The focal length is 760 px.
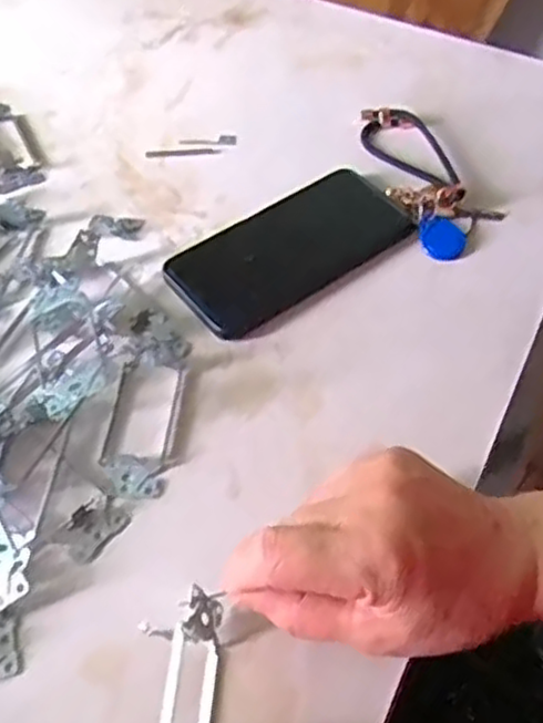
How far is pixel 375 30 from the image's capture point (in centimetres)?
67.4

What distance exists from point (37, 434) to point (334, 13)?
47.7 centimetres

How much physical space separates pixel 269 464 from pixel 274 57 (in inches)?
15.38

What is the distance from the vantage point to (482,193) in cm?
55.3

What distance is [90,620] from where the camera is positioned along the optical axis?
0.389m

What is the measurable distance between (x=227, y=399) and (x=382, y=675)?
177 mm

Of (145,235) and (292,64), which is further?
(292,64)

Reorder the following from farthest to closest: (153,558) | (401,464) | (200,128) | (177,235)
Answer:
(200,128)
(177,235)
(153,558)
(401,464)

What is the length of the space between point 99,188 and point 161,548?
0.281 m

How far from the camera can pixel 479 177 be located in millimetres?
554

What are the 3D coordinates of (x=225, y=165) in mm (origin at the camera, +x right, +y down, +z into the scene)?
(-34, -149, 582)

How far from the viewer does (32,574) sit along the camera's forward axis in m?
0.398

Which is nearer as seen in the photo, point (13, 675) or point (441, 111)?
point (13, 675)

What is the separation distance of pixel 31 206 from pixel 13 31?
222 millimetres

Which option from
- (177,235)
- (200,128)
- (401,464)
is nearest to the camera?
(401,464)

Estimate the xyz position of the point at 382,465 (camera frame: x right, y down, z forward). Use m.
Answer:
(0.050, 0.047, 0.341)

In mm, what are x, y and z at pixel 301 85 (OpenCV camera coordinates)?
(26, -234, 639)

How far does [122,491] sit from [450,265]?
0.262m

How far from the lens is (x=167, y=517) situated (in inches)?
16.38

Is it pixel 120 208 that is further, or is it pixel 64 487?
pixel 120 208

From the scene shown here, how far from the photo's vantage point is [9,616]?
15.23 inches

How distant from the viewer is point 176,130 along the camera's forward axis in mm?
605

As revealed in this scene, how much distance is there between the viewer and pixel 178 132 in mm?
604
